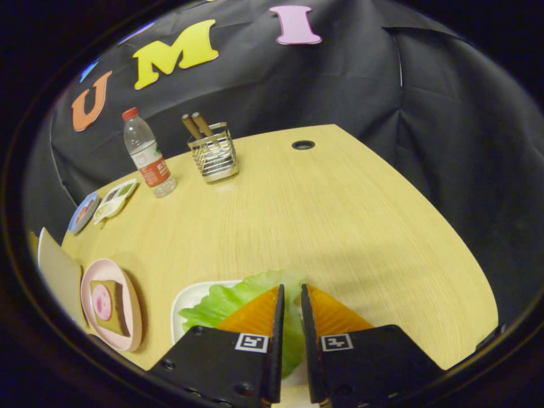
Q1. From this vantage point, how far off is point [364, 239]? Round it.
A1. 0.20 m.

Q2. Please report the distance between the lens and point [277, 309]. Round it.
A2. 0.10 m.

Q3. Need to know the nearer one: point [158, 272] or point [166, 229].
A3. Point [158, 272].

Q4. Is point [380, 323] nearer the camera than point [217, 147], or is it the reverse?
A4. Point [380, 323].

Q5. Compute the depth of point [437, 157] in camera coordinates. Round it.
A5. 0.43 m.

